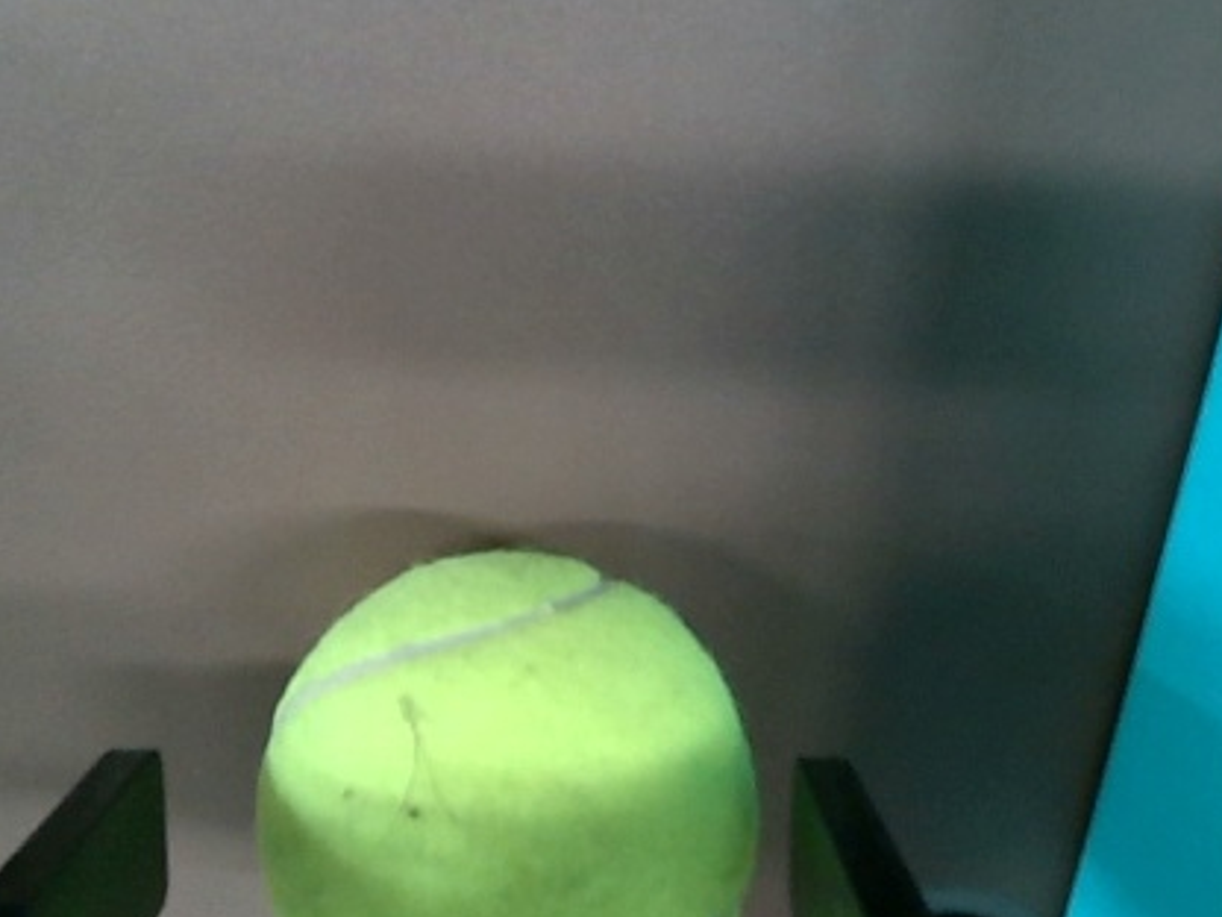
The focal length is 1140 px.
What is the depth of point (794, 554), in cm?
18.3
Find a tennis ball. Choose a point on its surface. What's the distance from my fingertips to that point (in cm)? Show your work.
Where the fingertips would meet: pixel (487, 789), depth: about 16.4 cm
Tennis ball: pixel (506, 797), depth: about 12.8 cm
Forward = object depth - fingertip depth = 12.8 - 16.4 = -3.6 cm
Right of the fingertips: about 0.5 cm
Down from the fingertips: about -1.2 cm
Total distance = sqrt(forward^2 + right^2 + down^2) = sqrt((-3.6)^2 + 0.5^2 + (-1.2)^2) = 3.8 cm
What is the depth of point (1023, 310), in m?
0.175
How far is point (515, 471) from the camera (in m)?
0.173
